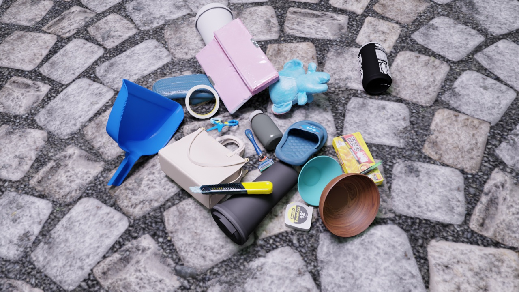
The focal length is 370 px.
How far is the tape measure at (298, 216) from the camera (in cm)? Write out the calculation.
Edge pixels: (298, 202), (298, 230)
Real span parallel to the image plane ≈ 6.5 cm
Apparent span = 230 - 202 = 28 px
Distance from the camera = focal length · real span / apparent span = 370 · 6.5 / 28 = 85.9 cm
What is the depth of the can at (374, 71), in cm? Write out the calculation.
Edge pixels: (369, 42), (380, 94)
Real span parallel to the image plane ≈ 15.5 cm
Apparent span = √((380 - 369)² + (94 - 42)²) = 53 px
Distance from the camera = focal length · real span / apparent span = 370 · 15.5 / 53 = 108.2 cm
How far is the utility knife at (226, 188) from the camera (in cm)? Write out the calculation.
Edge pixels: (189, 187), (273, 187)
Real span parallel to the image plane ≈ 18.4 cm
Apparent span = 273 - 189 = 84 px
Distance from the camera = focal length · real span / apparent span = 370 · 18.4 / 84 = 81.0 cm
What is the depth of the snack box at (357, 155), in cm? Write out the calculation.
Edge pixels: (351, 133), (377, 185)
Real span parallel to the image plane ≈ 14.7 cm
Apparent span = √((377 - 351)² + (185 - 133)²) = 58 px
Distance from the camera = focal length · real span / apparent span = 370 · 14.7 / 58 = 93.8 cm
